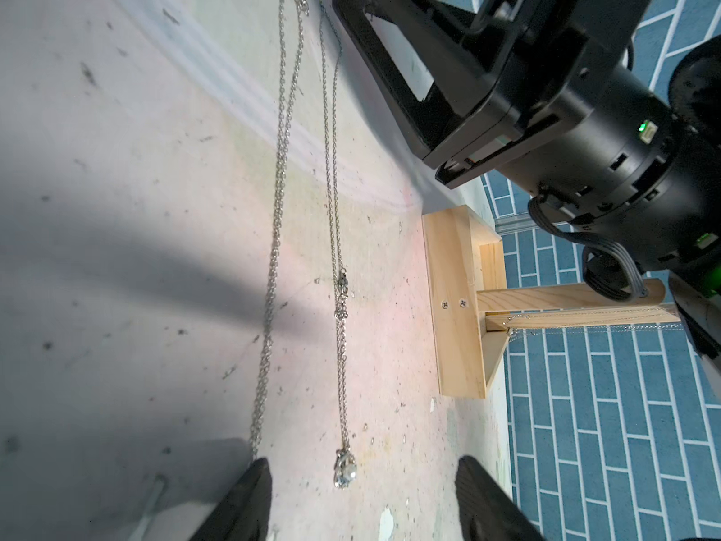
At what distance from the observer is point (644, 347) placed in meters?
0.610

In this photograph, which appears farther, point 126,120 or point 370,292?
point 370,292

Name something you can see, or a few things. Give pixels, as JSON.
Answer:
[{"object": "necklace", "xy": [344, 470]}]

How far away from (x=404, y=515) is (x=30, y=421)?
19.4 cm

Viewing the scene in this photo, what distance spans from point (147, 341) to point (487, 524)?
0.091 metres

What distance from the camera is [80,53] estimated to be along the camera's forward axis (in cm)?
7.2

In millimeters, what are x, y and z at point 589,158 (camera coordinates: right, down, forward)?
(107, -49, 144)

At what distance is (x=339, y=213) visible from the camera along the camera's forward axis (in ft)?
0.506

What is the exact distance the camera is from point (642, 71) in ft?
1.447

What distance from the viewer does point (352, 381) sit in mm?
148

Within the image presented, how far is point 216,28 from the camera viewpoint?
10.4 cm

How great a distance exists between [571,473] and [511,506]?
0.770 m

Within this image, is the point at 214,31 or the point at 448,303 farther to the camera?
the point at 448,303

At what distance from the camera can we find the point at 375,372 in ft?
0.556

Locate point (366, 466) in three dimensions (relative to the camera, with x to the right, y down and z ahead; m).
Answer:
(0.003, 0.095, 0.151)

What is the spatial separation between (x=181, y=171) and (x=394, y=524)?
7.77 inches

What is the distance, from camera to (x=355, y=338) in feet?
0.508

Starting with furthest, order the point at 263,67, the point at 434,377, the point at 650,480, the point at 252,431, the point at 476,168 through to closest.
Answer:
the point at 650,480 → the point at 434,377 → the point at 476,168 → the point at 263,67 → the point at 252,431
